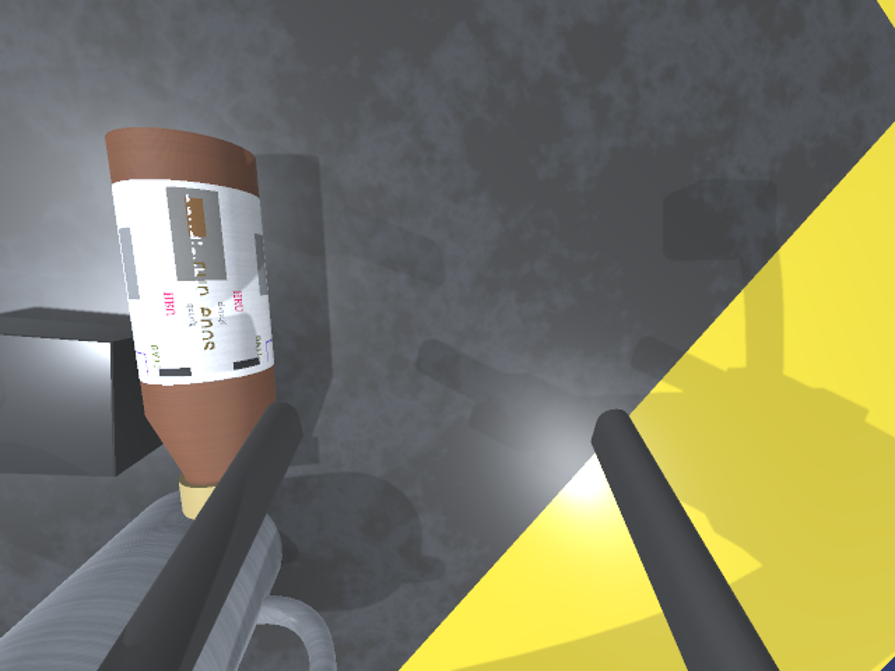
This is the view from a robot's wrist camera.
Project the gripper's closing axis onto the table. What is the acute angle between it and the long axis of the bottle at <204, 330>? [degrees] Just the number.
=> 88
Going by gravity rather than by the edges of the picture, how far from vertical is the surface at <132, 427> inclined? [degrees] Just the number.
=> 0
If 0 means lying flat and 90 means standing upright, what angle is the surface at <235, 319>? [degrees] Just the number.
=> 50
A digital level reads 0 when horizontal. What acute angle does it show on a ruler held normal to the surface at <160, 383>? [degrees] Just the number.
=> 72
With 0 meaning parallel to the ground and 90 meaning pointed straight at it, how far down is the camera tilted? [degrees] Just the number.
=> 79
